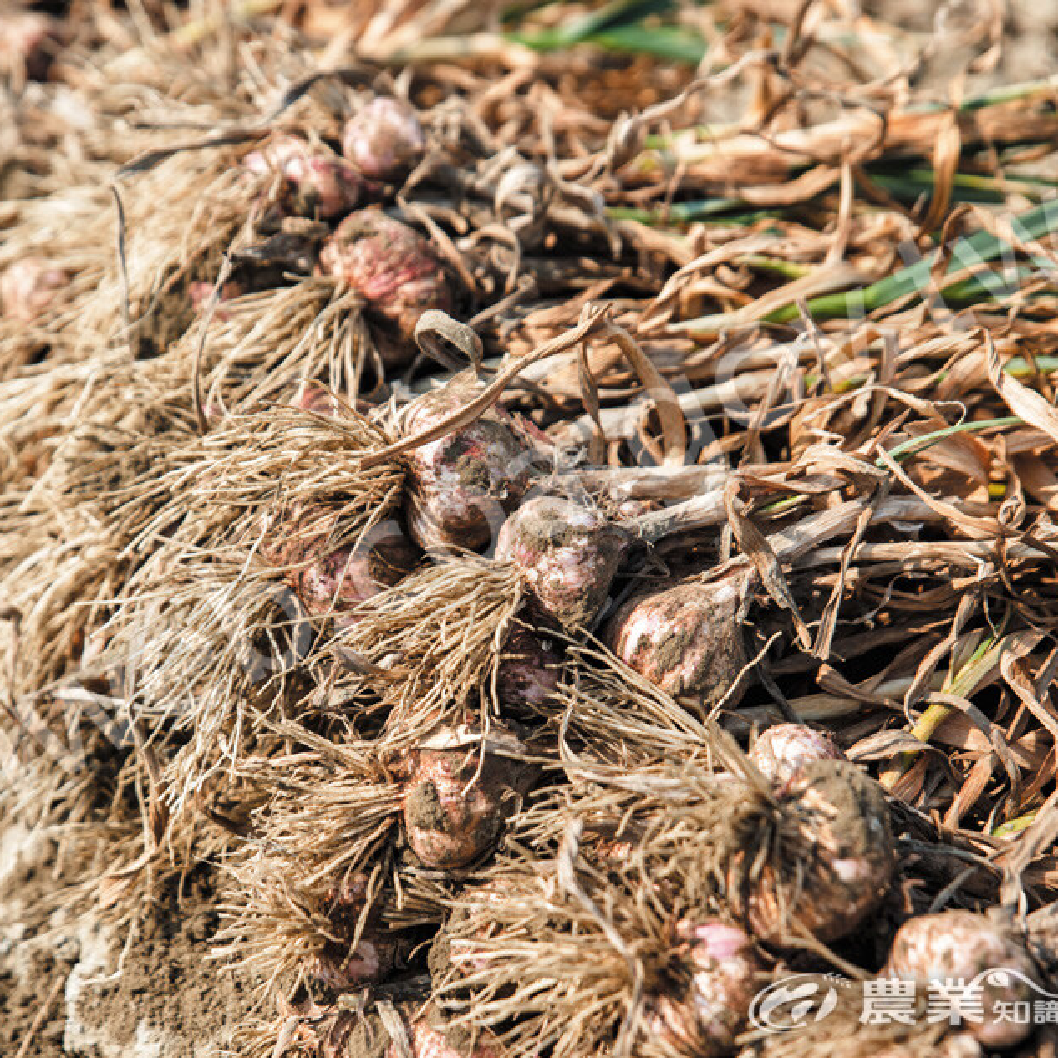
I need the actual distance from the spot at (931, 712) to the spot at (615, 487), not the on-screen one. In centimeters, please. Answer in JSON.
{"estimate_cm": 13}

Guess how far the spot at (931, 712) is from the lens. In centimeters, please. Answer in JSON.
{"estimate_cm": 37}

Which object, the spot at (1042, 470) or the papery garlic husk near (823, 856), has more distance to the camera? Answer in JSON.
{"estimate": "spot at (1042, 470)"}

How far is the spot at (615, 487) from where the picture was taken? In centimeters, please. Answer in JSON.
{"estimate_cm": 37}

